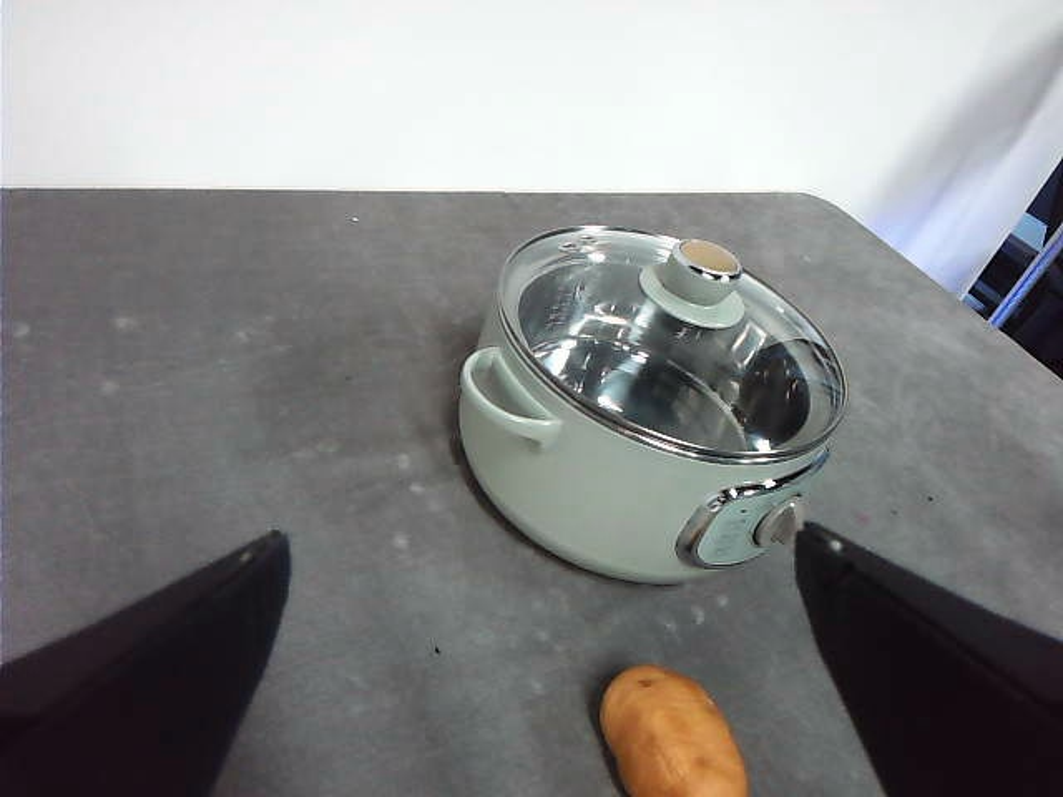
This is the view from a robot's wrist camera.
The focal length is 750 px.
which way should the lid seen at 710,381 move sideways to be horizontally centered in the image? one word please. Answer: left
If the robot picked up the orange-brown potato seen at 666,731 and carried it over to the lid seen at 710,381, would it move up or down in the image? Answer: up
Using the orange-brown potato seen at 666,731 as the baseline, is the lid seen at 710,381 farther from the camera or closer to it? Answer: farther
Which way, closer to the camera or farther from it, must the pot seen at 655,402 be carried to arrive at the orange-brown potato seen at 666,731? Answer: closer
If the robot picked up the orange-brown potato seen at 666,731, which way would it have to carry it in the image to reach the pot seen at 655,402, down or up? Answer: up
